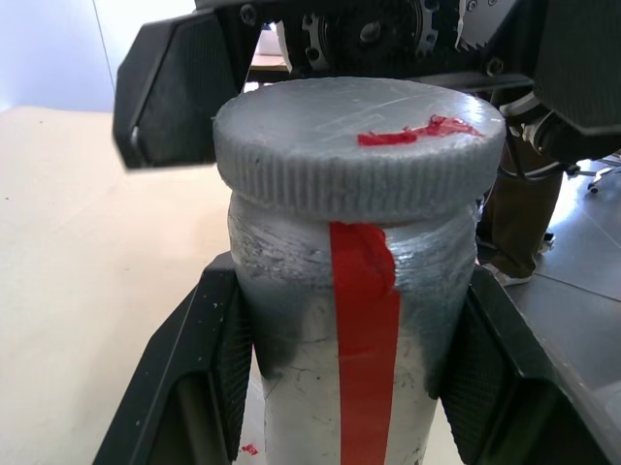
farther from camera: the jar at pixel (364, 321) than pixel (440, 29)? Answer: no
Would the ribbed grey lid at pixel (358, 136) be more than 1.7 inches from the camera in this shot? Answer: yes
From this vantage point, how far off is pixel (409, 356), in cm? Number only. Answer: 6.7
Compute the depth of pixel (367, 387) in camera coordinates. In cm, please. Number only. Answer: 6.9
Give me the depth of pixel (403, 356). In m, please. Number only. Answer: 0.066
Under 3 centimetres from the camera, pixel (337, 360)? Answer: no
